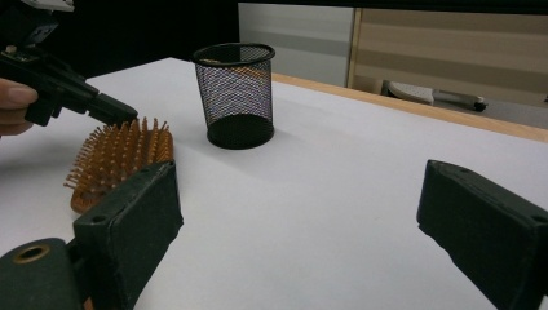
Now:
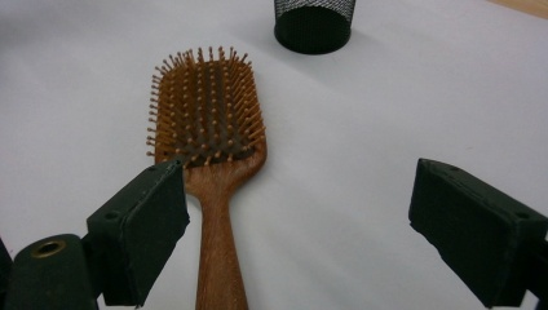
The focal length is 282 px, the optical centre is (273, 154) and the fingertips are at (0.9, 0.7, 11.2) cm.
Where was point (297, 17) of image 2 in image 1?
[225, 122]
